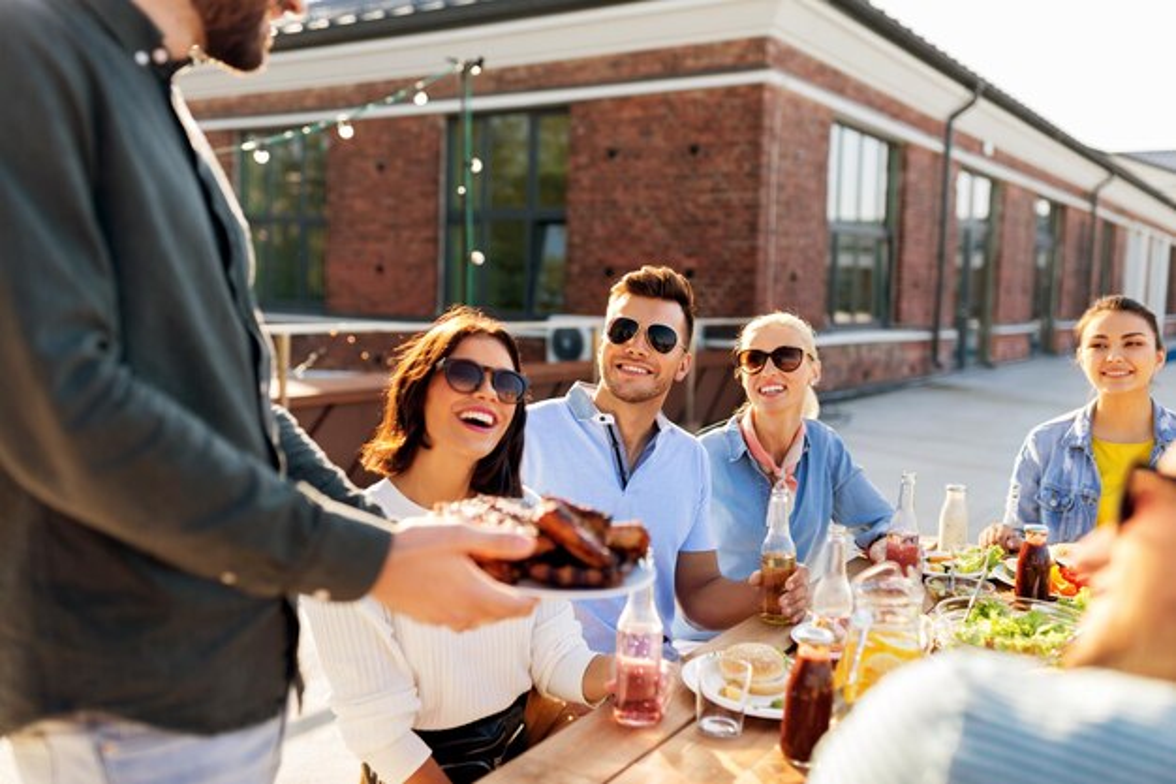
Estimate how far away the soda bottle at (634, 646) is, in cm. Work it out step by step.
Opposite edges: (642, 587), (637, 727)
Physical size ≈ 26.4 cm
Apparent size = sqrt((642 - 637)^2 + (727 - 587)^2) = 140 px
Focal length ≈ 1000 px
Distance from the camera = focal length * physical size / apparent size = 1000 * 26.4 / 140 = 188.6 cm
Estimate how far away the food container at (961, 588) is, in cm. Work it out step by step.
Opposite edges: (924, 591), (995, 586)
Physical size ≈ 20.2 cm
Apparent size = sqrt((995 - 924)^2 + (591 - 586)^2) = 71 px
Distance from the camera = focal length * physical size / apparent size = 1000 * 20.2 / 71 = 284.5 cm
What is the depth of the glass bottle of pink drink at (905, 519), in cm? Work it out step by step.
Opposite edges: (907, 472), (906, 576)
Physical size ≈ 30.1 cm
Apparent size = sqrt((907 - 906)^2 + (576 - 472)^2) = 104 px
Distance from the camera = focal length * physical size / apparent size = 1000 * 30.1 / 104 = 289.4 cm
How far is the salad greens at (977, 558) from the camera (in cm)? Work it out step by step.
Opposite edges: (954, 560), (1004, 558)
Physical size ≈ 15.3 cm
Apparent size = sqrt((1004 - 954)^2 + (560 - 558)^2) = 50 px
Distance from the camera = focal length * physical size / apparent size = 1000 * 15.3 / 50 = 306.0 cm
